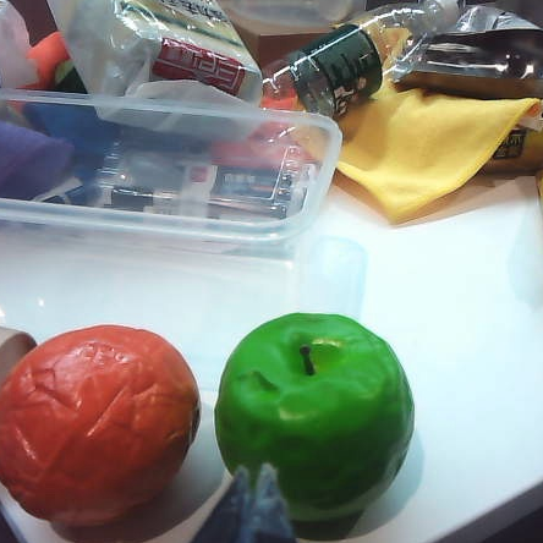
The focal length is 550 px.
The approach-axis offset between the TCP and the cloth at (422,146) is 0.395 meters.
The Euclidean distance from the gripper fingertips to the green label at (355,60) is 0.424 meters.
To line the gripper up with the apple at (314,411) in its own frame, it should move 0.010 meters to the right and 0.050 meters down.
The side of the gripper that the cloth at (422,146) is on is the right.
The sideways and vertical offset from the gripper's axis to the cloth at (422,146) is 0.099 meters to the right and 0.051 meters down.
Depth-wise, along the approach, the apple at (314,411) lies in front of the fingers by 0.075 meters.
